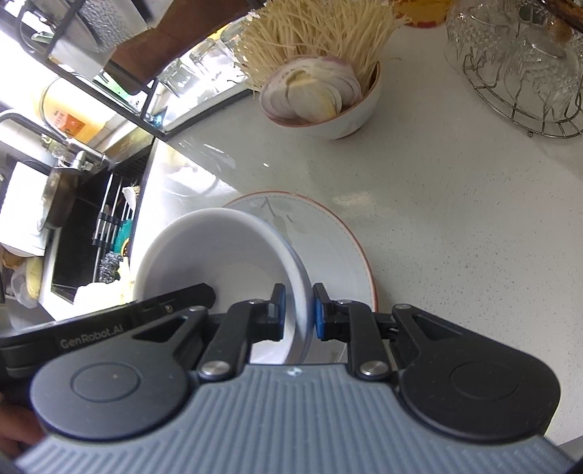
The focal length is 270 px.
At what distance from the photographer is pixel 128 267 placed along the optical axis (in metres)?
0.380

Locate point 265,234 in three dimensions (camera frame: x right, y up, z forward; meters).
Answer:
(-0.015, -0.005, 0.134)

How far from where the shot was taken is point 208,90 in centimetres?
41.2

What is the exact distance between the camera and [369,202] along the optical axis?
9.20 inches

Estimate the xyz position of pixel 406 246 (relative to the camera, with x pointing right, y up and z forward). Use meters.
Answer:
(0.090, -0.019, 0.207)

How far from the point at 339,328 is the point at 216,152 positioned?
0.322 meters

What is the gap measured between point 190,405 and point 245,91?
390 mm

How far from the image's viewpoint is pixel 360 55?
19.0 cm

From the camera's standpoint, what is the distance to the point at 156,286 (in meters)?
0.158

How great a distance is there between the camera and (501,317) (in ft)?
0.500

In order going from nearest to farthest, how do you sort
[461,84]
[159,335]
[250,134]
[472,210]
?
[159,335] → [472,210] → [461,84] → [250,134]

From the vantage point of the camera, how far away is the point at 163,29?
30.2 centimetres

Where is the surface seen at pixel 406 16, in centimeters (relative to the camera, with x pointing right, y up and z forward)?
(15.0, 28.0, 26.0)

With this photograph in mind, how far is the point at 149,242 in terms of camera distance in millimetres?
372

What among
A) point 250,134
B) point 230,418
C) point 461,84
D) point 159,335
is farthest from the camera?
point 250,134

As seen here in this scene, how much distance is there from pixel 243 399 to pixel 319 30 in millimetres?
258

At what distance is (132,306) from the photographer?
117mm

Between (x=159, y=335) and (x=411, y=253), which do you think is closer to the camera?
(x=159, y=335)

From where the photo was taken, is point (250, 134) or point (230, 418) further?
point (250, 134)

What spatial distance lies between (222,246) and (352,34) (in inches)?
7.77

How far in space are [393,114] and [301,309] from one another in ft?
0.734

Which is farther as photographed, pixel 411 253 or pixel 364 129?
pixel 364 129

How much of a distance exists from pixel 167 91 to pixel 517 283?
2.208 feet
